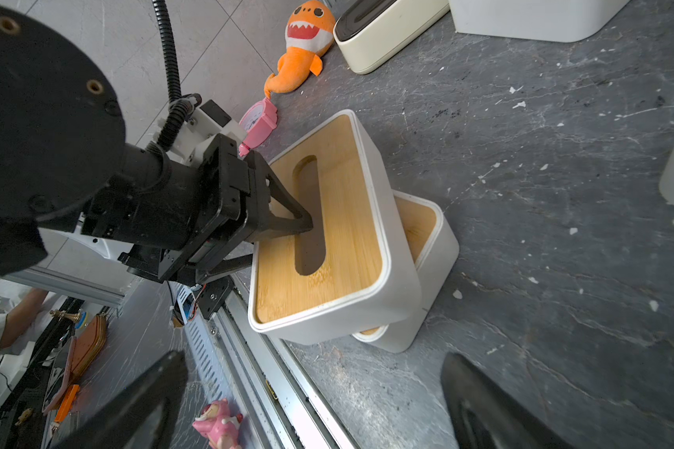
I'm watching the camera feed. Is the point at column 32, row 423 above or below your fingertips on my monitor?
below
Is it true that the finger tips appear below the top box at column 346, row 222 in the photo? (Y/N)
Y
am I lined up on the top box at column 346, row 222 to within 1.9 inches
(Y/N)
Y
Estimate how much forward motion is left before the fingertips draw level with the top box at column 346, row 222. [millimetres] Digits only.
108
